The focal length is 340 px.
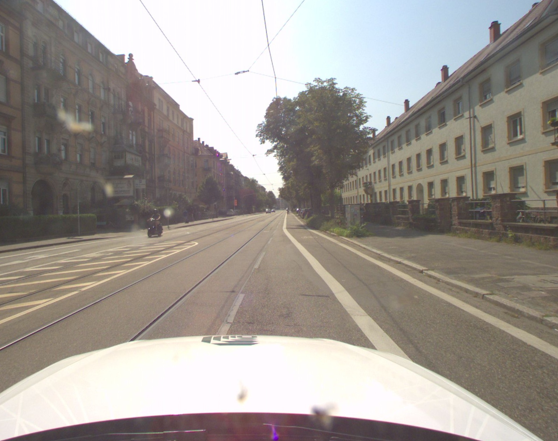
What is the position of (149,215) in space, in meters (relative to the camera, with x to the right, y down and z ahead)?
(-12.46, -0.42, 30.64)

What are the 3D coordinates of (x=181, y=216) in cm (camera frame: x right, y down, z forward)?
(-1262, -56, 4177)

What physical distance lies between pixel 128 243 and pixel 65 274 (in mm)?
7829

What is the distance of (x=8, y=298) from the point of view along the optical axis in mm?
5711

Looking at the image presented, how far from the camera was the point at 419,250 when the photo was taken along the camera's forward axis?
1183 cm

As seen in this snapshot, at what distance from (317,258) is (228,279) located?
3.61 m

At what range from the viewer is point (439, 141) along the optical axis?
31732 millimetres

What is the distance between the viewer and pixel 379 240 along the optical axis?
1510 cm

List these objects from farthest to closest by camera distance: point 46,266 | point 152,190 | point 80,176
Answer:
point 152,190 > point 80,176 > point 46,266

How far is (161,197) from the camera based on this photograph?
41794 mm

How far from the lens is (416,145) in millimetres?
36700

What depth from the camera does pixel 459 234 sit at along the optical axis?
50.7 ft

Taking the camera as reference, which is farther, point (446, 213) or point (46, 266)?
point (446, 213)

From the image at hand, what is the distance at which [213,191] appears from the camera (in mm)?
69958

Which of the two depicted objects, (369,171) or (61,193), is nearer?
(61,193)

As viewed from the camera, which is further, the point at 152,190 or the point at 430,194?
the point at 152,190

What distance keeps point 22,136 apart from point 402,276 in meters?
26.5

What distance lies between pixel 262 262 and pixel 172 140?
5219 centimetres

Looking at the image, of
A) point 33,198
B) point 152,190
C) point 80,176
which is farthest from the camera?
point 152,190

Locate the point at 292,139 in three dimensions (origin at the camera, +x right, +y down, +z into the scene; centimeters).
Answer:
(95, -695, 2967)

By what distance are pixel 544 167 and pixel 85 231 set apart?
87.0 feet

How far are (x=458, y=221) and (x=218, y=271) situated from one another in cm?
1145

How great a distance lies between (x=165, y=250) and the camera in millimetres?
13008
